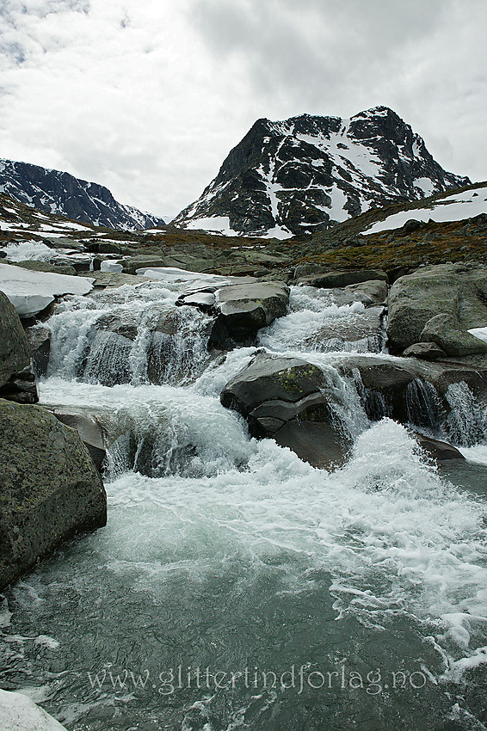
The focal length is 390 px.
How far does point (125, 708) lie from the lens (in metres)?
3.99

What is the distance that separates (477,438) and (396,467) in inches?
170

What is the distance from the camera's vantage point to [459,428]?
1248cm

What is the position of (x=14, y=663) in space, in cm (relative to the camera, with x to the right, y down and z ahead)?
(-263, 342, 444)

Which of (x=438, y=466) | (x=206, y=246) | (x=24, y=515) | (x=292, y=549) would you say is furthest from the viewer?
(x=206, y=246)

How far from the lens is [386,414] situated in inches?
504

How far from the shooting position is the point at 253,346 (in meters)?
19.0

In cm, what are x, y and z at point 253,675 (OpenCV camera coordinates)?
(11, 357, 446)

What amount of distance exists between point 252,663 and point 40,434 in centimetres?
479

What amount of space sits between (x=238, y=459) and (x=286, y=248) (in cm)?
5297

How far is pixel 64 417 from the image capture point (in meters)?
10.1

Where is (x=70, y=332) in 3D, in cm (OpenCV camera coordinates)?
(-805, -154, 1798)

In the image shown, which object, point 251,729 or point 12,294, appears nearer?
point 251,729

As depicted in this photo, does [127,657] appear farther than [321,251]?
No

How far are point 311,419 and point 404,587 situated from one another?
6112 millimetres

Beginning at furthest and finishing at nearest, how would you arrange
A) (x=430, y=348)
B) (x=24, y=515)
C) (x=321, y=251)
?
(x=321, y=251) → (x=430, y=348) → (x=24, y=515)

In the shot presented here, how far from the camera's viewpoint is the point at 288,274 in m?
30.4

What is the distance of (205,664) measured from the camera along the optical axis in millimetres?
4590

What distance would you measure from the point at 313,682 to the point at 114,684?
7.24 ft

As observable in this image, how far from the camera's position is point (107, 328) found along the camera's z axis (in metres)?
18.1

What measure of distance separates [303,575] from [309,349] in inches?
488

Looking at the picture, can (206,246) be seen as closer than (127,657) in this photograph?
No

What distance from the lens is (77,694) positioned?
4113 millimetres
